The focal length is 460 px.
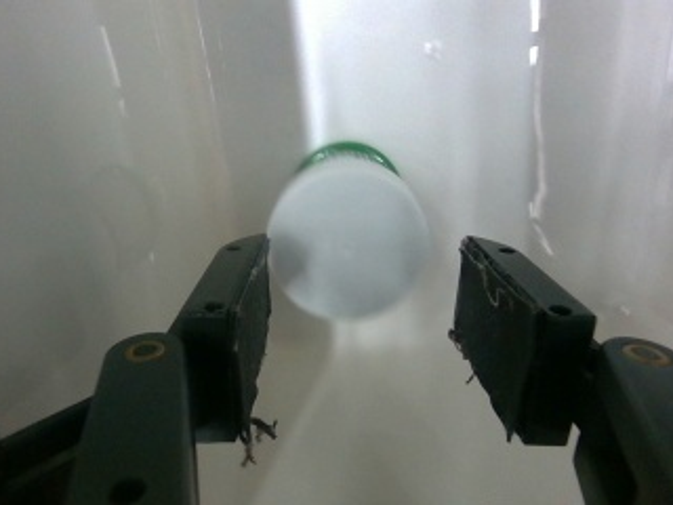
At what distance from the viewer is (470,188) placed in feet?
0.548

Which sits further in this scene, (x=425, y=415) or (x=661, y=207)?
(x=425, y=415)

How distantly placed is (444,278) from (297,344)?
6.5cm

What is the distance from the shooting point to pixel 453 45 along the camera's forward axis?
0.149m

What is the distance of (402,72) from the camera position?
5.98 inches

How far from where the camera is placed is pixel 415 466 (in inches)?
8.51

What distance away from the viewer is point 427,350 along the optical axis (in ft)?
0.631

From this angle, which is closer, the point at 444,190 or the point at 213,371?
the point at 213,371

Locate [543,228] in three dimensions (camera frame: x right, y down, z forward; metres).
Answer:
(0.077, -0.009, 0.173)

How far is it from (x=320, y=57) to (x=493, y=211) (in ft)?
0.269

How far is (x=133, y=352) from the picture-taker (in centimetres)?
6.9

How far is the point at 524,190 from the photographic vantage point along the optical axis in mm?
167

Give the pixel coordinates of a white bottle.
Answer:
[352,240]

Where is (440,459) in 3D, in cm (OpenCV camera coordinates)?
(4.8, 9.7, 21.5)

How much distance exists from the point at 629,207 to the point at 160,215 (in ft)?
0.566

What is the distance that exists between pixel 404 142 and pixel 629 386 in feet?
0.372

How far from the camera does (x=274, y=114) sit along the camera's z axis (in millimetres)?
156
